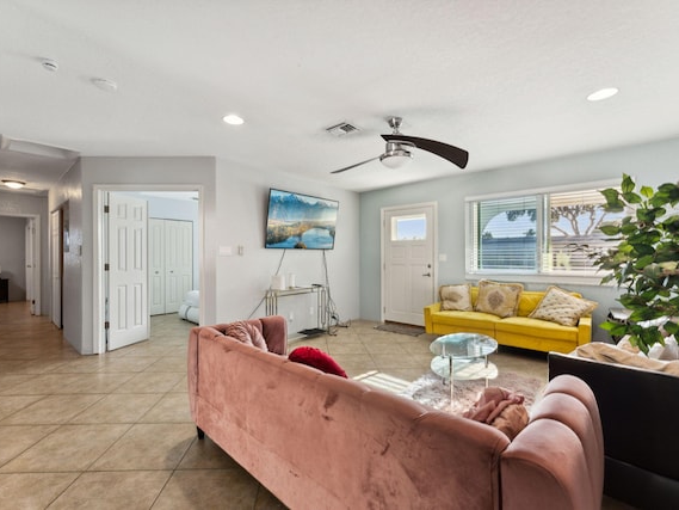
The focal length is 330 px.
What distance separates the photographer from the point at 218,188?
4.07 meters

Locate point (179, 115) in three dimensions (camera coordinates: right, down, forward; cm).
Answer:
(-142, -123, 287)

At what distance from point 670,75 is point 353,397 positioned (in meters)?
3.09

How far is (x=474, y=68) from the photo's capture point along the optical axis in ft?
7.30

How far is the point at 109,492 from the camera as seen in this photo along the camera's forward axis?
5.54 feet

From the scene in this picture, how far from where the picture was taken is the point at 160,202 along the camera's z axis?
6807 mm

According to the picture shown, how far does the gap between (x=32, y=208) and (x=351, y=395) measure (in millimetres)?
8431

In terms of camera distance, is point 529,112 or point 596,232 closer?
point 529,112

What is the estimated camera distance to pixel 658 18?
182 cm

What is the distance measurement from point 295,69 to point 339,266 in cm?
404

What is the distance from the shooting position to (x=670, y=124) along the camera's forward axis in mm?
3298

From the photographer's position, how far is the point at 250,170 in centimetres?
444

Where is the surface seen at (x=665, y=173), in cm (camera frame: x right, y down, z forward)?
(350, -87, 372)

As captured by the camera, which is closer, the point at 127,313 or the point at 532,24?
the point at 532,24

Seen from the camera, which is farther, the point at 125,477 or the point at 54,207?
the point at 54,207

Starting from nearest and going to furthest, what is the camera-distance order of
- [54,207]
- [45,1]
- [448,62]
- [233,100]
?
1. [45,1]
2. [448,62]
3. [233,100]
4. [54,207]

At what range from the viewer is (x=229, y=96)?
2.55 m

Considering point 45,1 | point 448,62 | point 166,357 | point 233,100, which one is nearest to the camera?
point 45,1

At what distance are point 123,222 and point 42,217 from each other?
3.99 meters

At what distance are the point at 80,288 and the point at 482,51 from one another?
4.85 metres

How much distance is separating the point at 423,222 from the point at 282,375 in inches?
181

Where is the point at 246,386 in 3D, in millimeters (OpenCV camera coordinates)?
(-462, 648, 1614)

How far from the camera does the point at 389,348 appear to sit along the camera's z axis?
4.38 m
